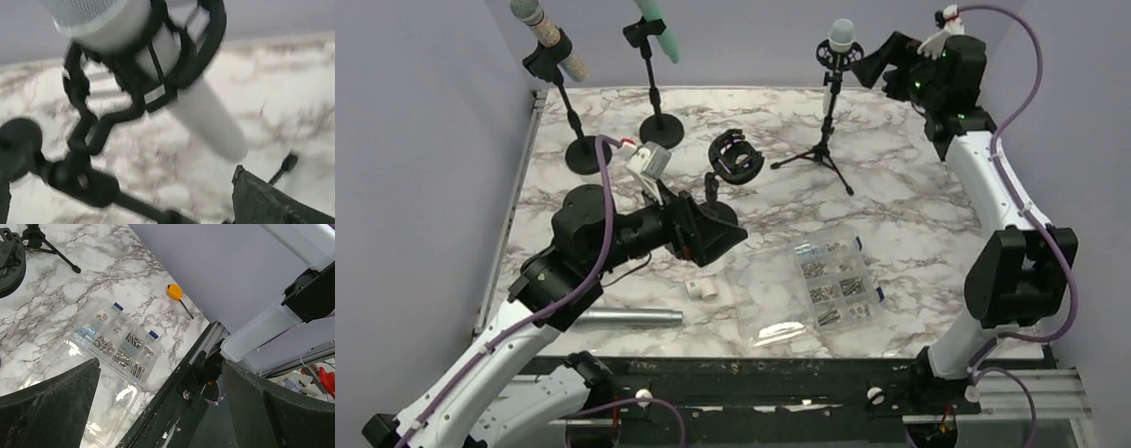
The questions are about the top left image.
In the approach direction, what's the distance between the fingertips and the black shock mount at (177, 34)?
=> 10.6 cm
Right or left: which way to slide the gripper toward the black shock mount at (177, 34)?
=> right
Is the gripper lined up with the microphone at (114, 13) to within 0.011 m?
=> no
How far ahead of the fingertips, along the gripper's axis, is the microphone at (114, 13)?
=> 7.5 cm
